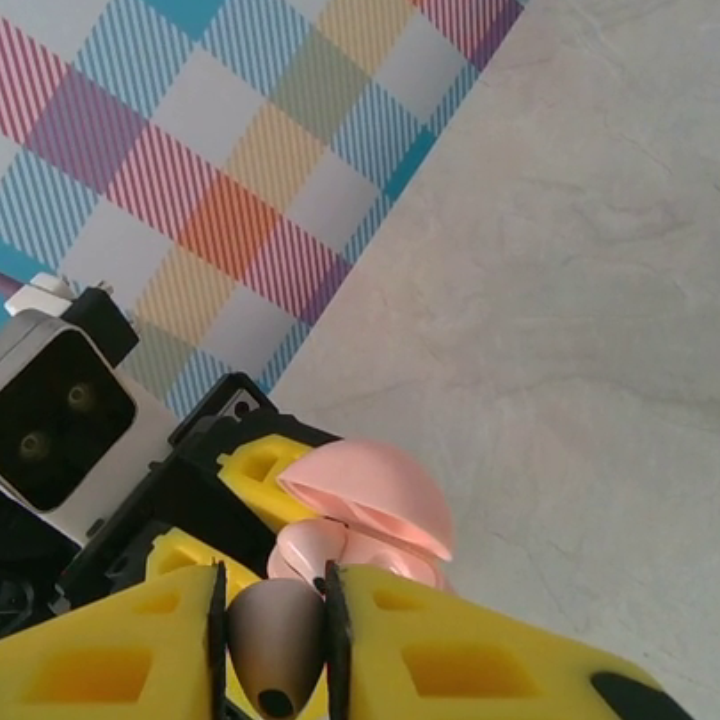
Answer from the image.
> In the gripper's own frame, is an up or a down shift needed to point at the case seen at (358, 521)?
down
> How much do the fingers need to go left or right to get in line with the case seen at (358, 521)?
19 mm right
